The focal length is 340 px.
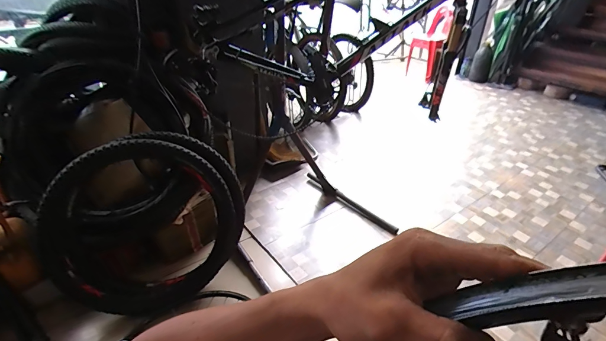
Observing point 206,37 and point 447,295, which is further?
point 206,37

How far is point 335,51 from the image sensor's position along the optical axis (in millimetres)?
2599

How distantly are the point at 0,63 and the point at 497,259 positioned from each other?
1603 millimetres

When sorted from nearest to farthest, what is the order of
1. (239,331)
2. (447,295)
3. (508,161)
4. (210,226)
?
(447,295) → (239,331) → (210,226) → (508,161)

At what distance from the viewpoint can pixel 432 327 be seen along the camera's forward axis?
0.176 meters

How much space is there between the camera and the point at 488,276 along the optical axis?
0.631ft

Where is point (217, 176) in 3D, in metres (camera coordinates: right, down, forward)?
(-0.339, 0.022, 1.343)

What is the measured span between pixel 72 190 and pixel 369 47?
1167mm

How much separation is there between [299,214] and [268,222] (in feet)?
0.669

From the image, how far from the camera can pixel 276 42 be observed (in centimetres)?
132.5

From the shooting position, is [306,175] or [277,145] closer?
[306,175]

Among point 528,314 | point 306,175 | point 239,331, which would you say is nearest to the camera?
point 528,314

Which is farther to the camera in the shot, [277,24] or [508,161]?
[508,161]

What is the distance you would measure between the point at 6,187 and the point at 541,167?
9.448 feet

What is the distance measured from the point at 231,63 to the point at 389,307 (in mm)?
924

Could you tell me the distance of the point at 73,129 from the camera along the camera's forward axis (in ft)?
4.465

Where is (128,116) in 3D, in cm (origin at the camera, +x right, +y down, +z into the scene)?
(-67.6, -20.7, 131.1)

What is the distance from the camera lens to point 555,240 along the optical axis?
1.692 m

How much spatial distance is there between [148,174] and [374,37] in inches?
38.70

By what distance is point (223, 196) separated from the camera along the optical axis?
1417 millimetres

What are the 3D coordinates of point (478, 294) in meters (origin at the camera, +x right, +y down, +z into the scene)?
(0.101, 0.072, 0.196)

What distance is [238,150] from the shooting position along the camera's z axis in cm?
192.2

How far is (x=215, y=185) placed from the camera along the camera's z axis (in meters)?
1.385
